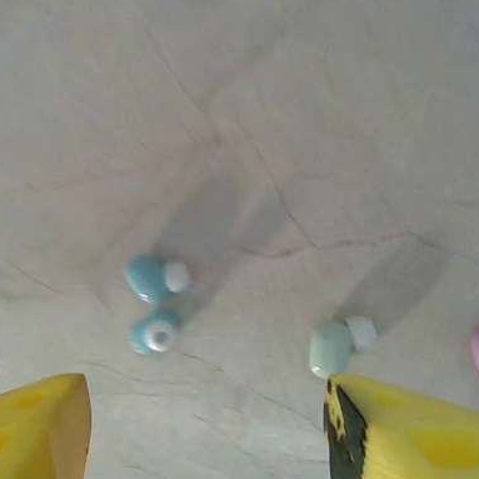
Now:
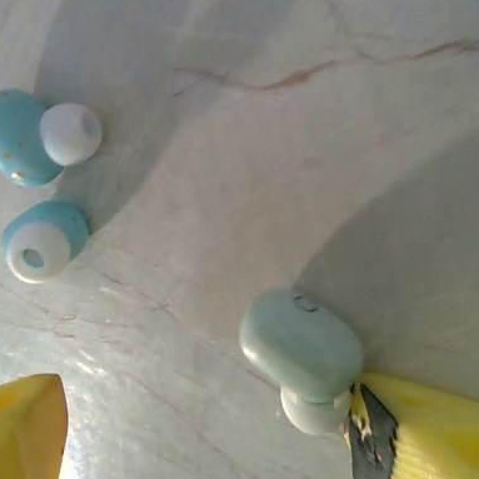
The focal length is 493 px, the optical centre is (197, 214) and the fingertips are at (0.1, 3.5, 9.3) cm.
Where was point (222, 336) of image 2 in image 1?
[252, 380]
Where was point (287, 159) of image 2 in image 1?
[283, 287]
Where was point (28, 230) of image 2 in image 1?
[156, 323]
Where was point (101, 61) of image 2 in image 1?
[192, 242]
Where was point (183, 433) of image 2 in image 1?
[225, 446]
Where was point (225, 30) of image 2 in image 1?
[254, 232]
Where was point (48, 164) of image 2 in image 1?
[164, 291]
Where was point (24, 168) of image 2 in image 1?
[153, 292]
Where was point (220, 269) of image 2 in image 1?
[251, 344]
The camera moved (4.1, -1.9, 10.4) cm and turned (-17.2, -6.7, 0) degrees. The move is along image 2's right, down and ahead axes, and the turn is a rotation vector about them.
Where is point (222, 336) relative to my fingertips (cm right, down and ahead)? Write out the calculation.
Same point in image 1: (252, 380)
Lens distortion: small
Corrected for the turn = (252, 380) rotated by (17.2, 6.7, 0) degrees = (307, 228)
Parallax in y = 228 - 336 = -108 px
Pixels from centre = 228 - 214 = 14 px
Depth = (focal length * move down - pixels from centre * move ahead) / parallax = (493 * (-1.9) - 14 * 10.4) / (-108) = (-936.7 - 145.6) / (-108) = -1082.3 / (-108) = 10.0 cm
Right of the camera = (x - centre x) * depth / focal length = (222 - 197) * 10.0 / 493 = 0.5 cm
Down from the camera = (y - centre y) * depth / focal length = (336 - 214) * 10.0 / 493 = 2.5 cm
From the fingertips = (right, down, depth) - fingertips = (0.5, 2.5, 10.0) - (0.1, 3.5, 9.3) = (0.4, -1.0, 0.7) cm
Between the fingers? maybe
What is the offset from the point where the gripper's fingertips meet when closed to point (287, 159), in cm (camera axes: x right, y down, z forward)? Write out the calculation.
Same point in image 1: (283, 287)
Lens distortion: small
Corrected for the turn = (283, 287) rotated by (17.2, 6.7, 0) degrees = (344, 138)
Parallax in x = 344 - 287 = 57 px
Pixels from centre = 344 - 197 = 147 px
Depth = (focal length * move right - pixels from centre * move ahead) / parallax = (493 * 4.1 - 147 * 10.4) / 57 = (2021.3 - 1528.8) / 57 = 492.5 / 57 = 8.6 cm
Right of the camera = (x - centre x) * depth / focal length = (287 - 197) * 8.6 / 493 = 1.6 cm
Down from the camera = (y - centre y) * depth / focal length = (159 - 214) * 8.6 / 493 = -1.0 cm
From the fingertips = (right, down, depth) - fingertips = (1.6, -1.0, 8.6) - (0.1, 3.5, 9.3) = (1.5, -4.5, -0.7) cm
Between the fingers? no
